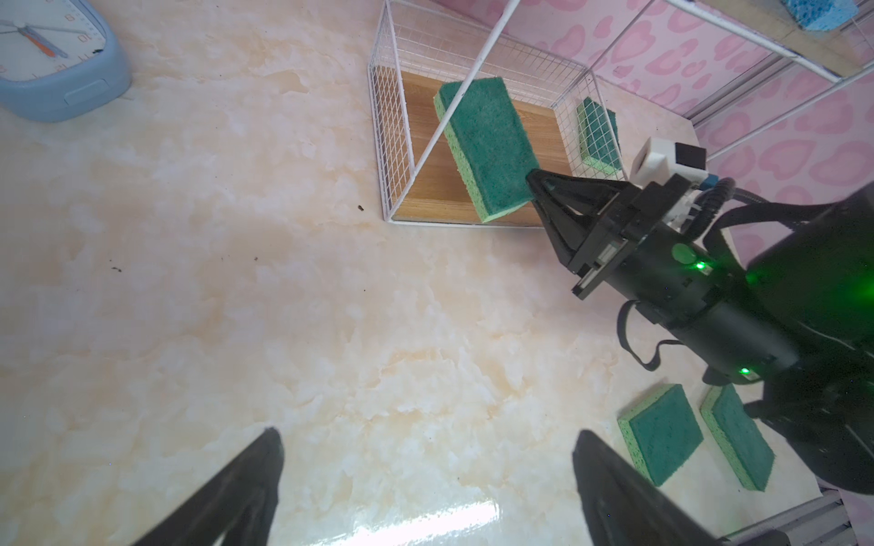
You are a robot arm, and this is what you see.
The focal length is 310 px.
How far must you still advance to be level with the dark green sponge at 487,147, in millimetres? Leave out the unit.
246

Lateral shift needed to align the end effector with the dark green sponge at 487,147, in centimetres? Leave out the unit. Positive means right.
5.6

